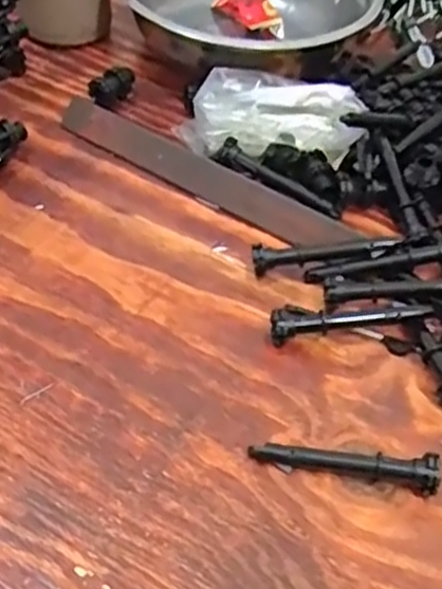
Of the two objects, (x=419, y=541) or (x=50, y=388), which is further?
(x=50, y=388)

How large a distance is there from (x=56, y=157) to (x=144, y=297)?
16.1 centimetres

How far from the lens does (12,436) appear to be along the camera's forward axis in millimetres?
389

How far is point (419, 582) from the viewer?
0.355 m

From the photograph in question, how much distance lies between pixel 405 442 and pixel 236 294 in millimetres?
139

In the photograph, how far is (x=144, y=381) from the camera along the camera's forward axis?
0.422 metres

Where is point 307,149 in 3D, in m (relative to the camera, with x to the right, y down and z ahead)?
(0.060, -0.101, 0.536)

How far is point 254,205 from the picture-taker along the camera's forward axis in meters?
0.524

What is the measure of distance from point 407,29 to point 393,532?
0.497 m

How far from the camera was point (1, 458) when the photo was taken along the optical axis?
1.246 ft

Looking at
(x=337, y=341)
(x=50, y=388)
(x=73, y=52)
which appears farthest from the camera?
(x=73, y=52)

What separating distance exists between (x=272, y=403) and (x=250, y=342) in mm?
45

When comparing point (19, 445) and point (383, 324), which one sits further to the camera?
point (383, 324)

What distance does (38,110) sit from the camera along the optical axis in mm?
599

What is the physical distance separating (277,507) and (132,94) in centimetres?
38.6

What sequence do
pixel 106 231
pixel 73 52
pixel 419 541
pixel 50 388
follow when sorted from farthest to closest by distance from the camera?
pixel 73 52
pixel 106 231
pixel 50 388
pixel 419 541

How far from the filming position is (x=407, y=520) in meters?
0.375

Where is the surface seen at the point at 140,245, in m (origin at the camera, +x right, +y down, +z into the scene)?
(-0.054, -0.032, 0.498)

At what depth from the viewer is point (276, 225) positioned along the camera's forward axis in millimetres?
521

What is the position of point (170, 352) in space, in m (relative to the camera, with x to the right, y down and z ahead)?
(-0.030, 0.034, 0.438)

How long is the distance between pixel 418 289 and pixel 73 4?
396 mm

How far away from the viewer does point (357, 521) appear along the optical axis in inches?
14.67
